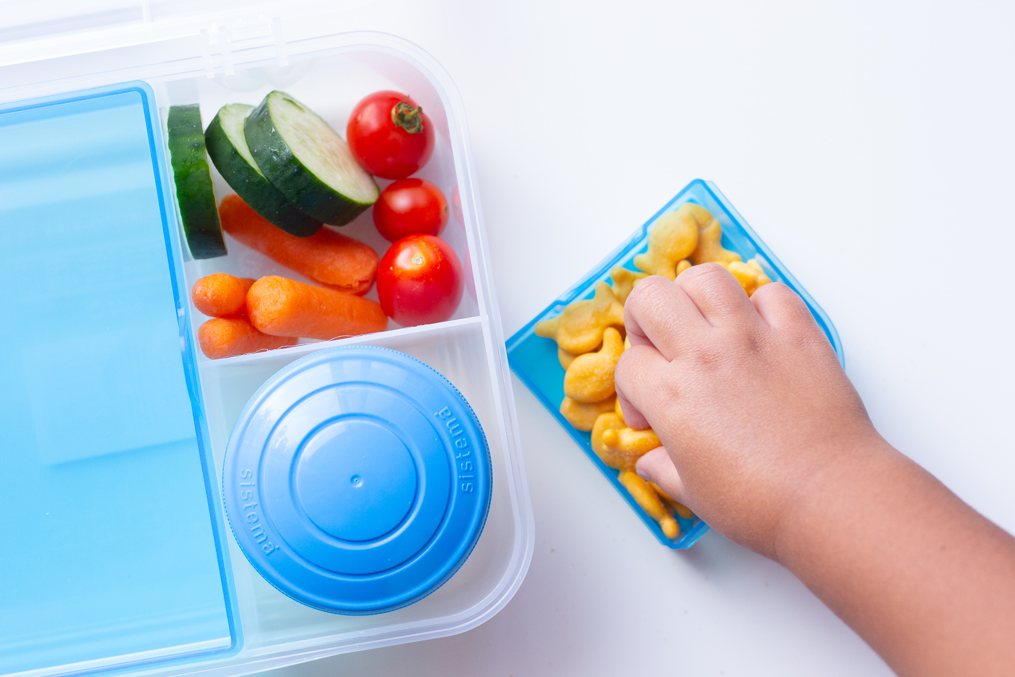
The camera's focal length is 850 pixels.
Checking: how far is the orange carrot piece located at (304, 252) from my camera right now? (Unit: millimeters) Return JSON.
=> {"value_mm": 238}
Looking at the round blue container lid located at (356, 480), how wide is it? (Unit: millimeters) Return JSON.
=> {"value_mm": 63}
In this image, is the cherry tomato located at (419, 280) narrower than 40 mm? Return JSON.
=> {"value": true}
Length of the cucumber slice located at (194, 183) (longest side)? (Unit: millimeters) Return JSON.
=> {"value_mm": 40}
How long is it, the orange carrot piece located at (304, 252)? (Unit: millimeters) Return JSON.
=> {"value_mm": 48}
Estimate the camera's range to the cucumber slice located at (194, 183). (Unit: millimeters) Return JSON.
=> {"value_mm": 215}
